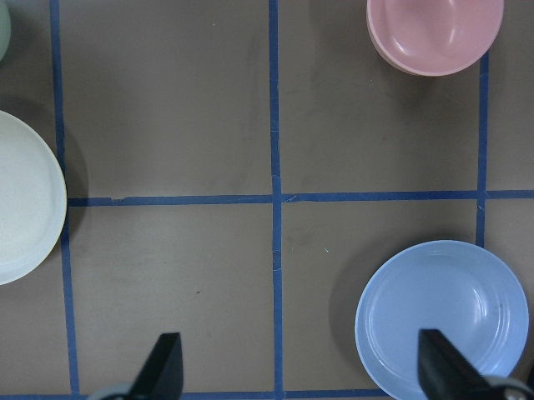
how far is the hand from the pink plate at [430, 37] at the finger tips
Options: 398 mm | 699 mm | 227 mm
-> 398 mm
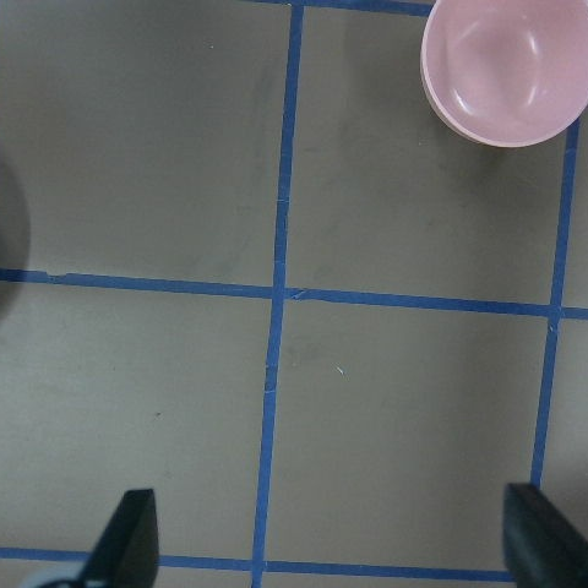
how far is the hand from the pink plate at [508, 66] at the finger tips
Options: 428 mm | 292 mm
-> 428 mm
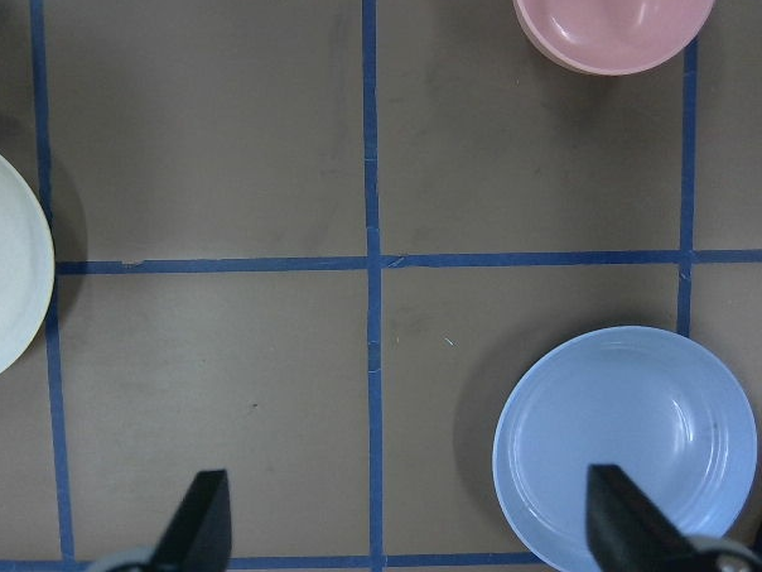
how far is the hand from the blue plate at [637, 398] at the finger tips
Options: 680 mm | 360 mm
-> 360 mm
